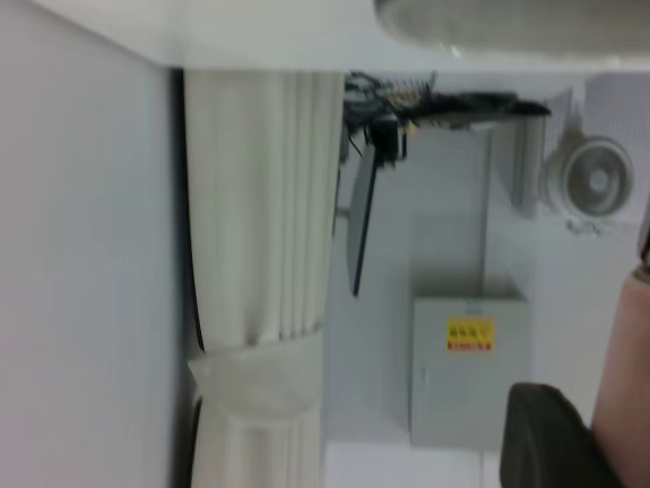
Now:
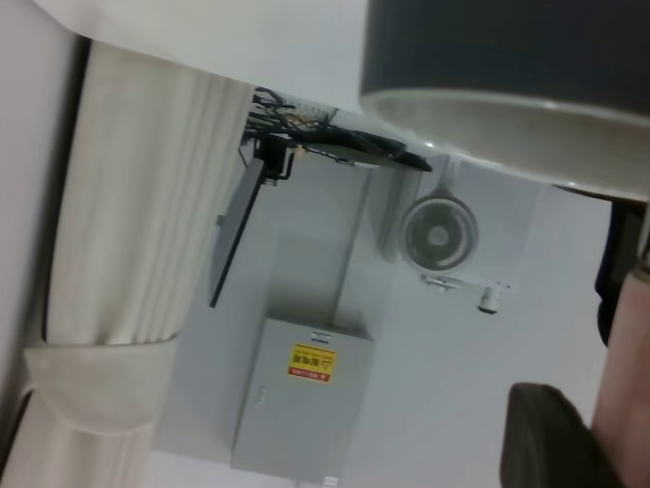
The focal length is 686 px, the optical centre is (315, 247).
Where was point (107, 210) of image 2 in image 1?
[231, 220]
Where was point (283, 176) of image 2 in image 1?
[400, 157]
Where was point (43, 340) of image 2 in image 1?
[201, 349]
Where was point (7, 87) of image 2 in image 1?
[119, 129]
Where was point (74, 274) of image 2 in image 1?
[214, 285]
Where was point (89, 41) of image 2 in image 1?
[181, 70]
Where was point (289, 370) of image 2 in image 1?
[449, 346]
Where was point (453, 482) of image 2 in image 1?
hidden
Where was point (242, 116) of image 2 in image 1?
[337, 104]
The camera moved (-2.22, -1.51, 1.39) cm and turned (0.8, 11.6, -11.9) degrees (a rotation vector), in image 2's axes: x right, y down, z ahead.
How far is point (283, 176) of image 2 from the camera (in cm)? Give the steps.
Same point in image 1: (400, 157)
Lens distortion: small
With the camera's turn undone = (400, 157) rotated by (-0.8, -11.6, 11.9) degrees = (277, 172)
Shift in x = 277 - 283 = -6 px, too small to triangulate
Depth by eye ≈ 218.3 cm
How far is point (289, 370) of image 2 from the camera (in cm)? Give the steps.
Same point in image 1: (449, 346)
Lens distortion: small
With the camera's turn undone = (449, 346) rotated by (-0.8, -11.6, 11.9) degrees = (286, 365)
Shift in y = 365 - 370 = -5 px, too small to triangulate
Depth by eye ≈ 290.6 cm
